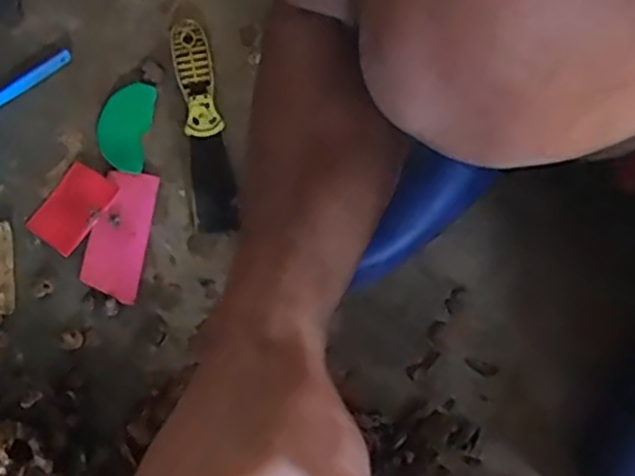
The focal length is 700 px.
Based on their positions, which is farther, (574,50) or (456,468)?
(456,468)

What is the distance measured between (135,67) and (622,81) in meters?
0.48

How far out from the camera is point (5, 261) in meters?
0.51

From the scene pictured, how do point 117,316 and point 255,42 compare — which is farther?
point 255,42

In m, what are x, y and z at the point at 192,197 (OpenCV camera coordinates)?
(-0.102, -0.033, 0.559)

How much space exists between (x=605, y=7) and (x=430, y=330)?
0.41 m

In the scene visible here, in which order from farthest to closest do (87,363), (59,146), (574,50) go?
(59,146) → (87,363) → (574,50)

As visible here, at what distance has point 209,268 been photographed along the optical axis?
0.54m

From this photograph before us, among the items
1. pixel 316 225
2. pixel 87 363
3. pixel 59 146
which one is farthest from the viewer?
pixel 59 146

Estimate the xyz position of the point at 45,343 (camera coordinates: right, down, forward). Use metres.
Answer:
(-0.203, 0.079, 0.489)

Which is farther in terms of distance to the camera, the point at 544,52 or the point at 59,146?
the point at 59,146

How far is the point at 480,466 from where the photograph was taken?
0.53 meters

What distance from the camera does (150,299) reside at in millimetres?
524

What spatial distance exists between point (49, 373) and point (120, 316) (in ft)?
0.23

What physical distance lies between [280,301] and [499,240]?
37.8 cm

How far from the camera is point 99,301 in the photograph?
512 mm

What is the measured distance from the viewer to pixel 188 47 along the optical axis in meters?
0.60

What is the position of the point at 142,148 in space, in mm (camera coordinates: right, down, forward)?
(-145, -74, 566)

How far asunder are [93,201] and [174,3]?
0.20m

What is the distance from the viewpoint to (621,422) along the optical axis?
536mm

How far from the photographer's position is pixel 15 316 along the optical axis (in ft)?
1.62

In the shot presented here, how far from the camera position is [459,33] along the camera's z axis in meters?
0.19

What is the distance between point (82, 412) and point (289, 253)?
0.932ft
